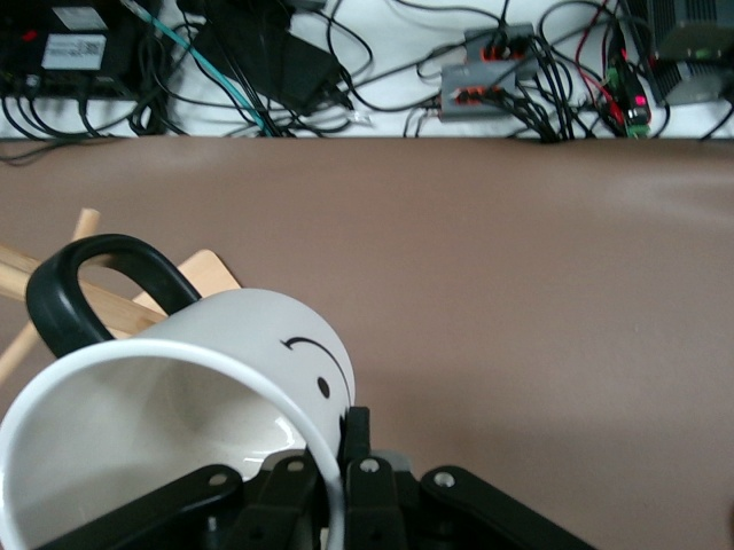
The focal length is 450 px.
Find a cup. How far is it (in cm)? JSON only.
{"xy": [241, 378], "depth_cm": 11.4}
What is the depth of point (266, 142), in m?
0.566
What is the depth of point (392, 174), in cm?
55.5
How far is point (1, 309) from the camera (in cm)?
50.6
